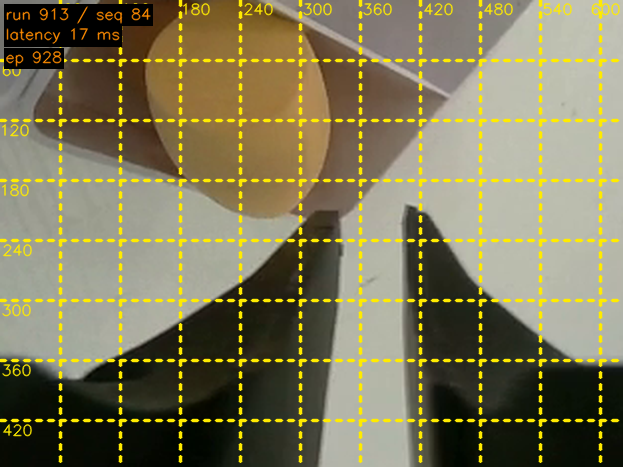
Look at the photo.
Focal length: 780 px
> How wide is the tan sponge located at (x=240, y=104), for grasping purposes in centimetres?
roughly 4.0 cm
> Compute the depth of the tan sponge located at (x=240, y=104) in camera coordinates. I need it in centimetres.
roughly 17.5 cm
